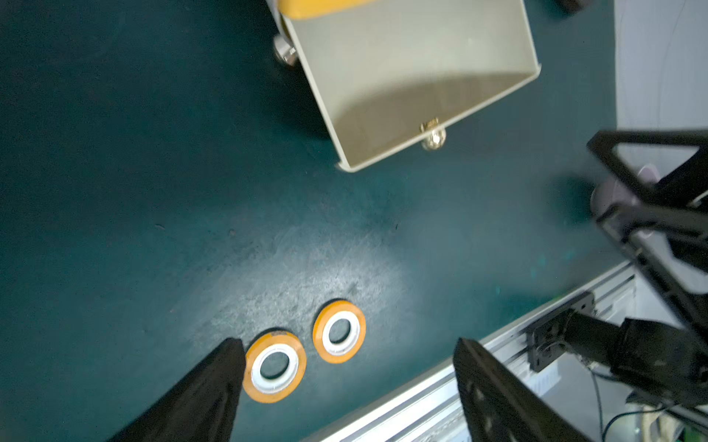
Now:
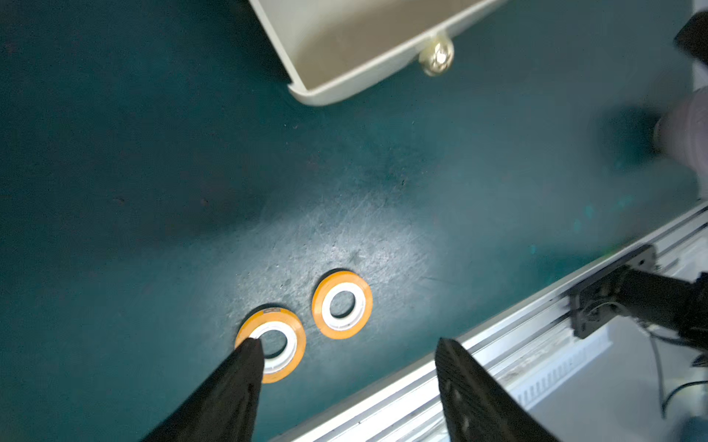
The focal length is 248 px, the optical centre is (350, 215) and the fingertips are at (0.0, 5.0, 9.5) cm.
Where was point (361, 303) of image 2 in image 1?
[355, 331]
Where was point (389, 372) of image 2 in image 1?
[374, 397]
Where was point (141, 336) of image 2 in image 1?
[159, 353]
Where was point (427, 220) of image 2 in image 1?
[413, 260]
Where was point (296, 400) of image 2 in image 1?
[291, 421]
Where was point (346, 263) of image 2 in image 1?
[345, 293]
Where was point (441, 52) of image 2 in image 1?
[437, 135]
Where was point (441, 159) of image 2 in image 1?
[427, 209]
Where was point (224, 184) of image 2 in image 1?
[250, 218]
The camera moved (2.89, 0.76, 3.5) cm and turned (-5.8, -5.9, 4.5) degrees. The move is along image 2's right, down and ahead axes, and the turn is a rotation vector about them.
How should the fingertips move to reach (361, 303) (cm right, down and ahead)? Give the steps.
Same point in image 1: (355, 331)
Lens distortion: small
Without the rotation = (355, 331) rotated by (5.8, 5.9, -4.5) degrees = (388, 301)
Disparity in x = 388 − 361 = 27 px
Pixels from centre = 388 − 350 = 38 px
Depth = (focal length × move right − pixels from centre × move ahead) ÷ disparity = (248 × 2.89 − 38 × 3.5) ÷ 27 = (716.72 − 133) ÷ 27 = 583.72 ÷ 27 = 21.6 cm
Right of the camera ≈ 0.9 cm
Down from the camera ≈ 7.3 cm
From the fingertips = (right, down, depth) − fingertips = (0.9, 7.3, 21.6) − (0.0, 5.0, 9.5) = (0.9, 2.3, 12.1) cm
Would closing now pinch that exact spot? no
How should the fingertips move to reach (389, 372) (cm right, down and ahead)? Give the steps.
Same point in image 1: (374, 397)
Lens distortion: small
Without the rotation = (374, 397) rotated by (5.8, 5.9, -4.5) degrees = (410, 360)
Disparity in x = 410 − 389 = 21 px
Pixels from centre = 410 − 350 = 60 px
Depth = (focal length × move right − pixels from centre × move ahead) ÷ disparity = (248 × 2.89 − 60 × 3.5) ÷ 21 = (716.72 − 210) ÷ 21 = 506.72 ÷ 21 = 24.1 cm
Right of the camera ≈ 3.7 cm
Down from the camera ≈ 14.4 cm
From the fingertips = (right, down, depth) − fingertips = (3.7, 14.4, 24.1) − (0.0, 5.0, 9.5) = (3.7, 9.4, 14.6) cm
Would closing now pinch that exact spot? no
